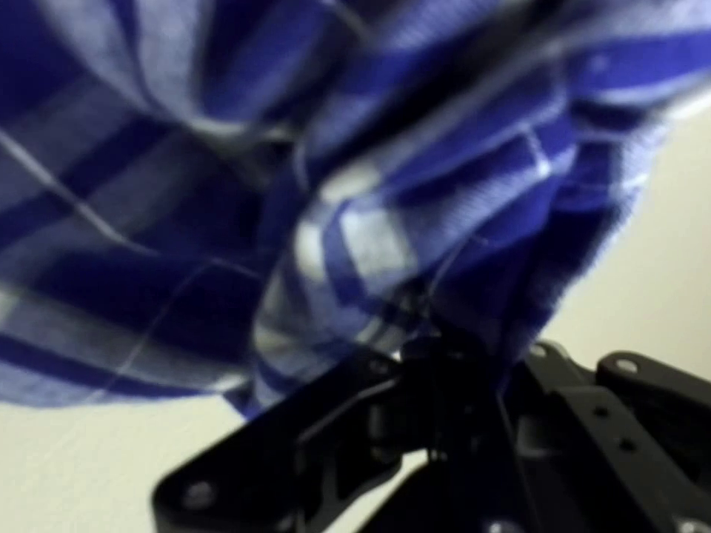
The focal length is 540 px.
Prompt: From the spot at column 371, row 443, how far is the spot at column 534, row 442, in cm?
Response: Around 4 cm, point to point.

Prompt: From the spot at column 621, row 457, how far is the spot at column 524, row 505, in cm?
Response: Around 2 cm, point to point.

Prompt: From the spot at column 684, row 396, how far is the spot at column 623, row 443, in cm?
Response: Around 3 cm, point to point.

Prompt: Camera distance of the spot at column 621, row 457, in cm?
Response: Approximately 8 cm.

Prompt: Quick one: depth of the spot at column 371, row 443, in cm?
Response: The spot at column 371, row 443 sits about 12 cm away.

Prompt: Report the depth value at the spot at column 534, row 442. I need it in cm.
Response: Roughly 11 cm.

